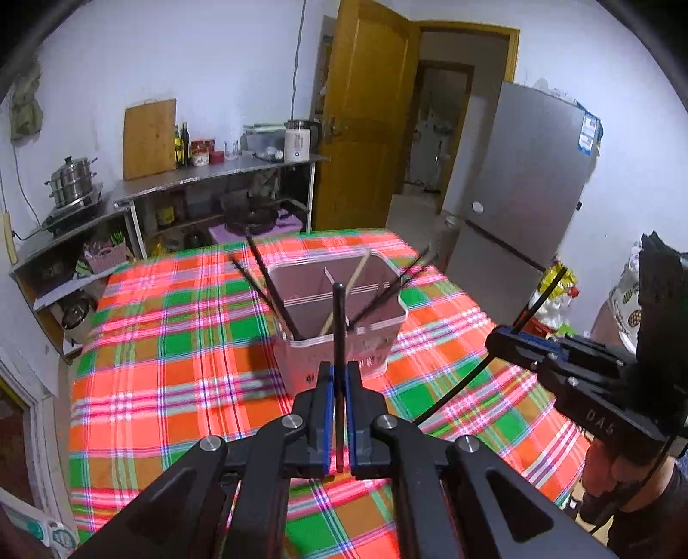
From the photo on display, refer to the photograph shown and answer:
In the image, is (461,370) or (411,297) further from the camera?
(411,297)

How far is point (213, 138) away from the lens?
1251 millimetres

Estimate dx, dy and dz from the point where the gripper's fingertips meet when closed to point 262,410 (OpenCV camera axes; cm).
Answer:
(-9.8, 10.0, 16.8)

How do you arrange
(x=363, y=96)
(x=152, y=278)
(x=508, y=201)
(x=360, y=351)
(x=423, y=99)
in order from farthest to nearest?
(x=423, y=99) > (x=363, y=96) > (x=508, y=201) > (x=152, y=278) > (x=360, y=351)

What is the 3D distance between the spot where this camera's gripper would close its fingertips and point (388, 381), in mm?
249

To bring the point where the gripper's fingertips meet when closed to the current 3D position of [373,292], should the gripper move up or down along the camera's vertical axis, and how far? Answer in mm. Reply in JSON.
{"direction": "up", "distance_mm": 45}

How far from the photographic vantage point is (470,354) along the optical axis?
0.40 meters

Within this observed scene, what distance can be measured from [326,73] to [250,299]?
1.59 m

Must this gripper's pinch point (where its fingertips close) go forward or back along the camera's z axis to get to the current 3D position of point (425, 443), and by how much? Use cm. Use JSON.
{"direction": "back", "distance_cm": 6.3}

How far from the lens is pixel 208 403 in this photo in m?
0.29

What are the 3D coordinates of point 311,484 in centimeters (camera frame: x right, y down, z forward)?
(-3.3, 20.2, 23.9)

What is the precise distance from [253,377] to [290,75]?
1.88m

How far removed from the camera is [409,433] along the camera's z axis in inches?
2.83

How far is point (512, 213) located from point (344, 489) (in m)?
1.24

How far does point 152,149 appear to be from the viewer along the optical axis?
1002 millimetres

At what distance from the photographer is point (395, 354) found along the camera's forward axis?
393mm

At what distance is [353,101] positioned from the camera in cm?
134.6

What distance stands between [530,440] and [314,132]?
1578mm

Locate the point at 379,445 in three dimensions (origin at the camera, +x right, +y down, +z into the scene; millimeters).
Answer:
(12, 44, 72)

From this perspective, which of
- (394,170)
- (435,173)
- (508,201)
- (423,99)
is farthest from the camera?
(435,173)

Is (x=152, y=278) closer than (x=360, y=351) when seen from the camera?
No

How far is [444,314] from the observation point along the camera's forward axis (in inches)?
18.55

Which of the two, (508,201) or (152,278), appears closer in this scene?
(152,278)

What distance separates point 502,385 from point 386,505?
0.27 meters

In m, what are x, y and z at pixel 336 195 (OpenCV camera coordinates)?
(-0.033, -0.738, 1.741)

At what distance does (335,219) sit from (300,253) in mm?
1369

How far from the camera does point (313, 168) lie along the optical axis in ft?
4.57
